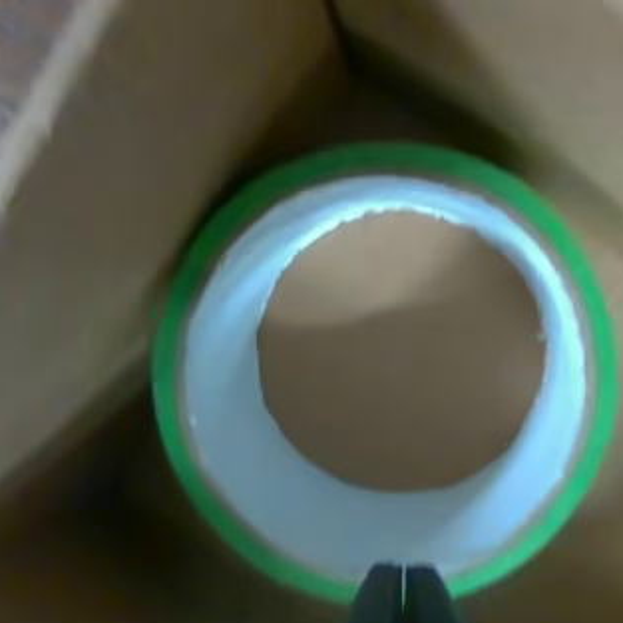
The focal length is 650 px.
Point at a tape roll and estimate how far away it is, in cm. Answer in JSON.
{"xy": [313, 526], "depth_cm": 14.8}
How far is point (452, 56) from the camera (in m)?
0.110
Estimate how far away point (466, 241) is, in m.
0.169
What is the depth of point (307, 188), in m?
0.123
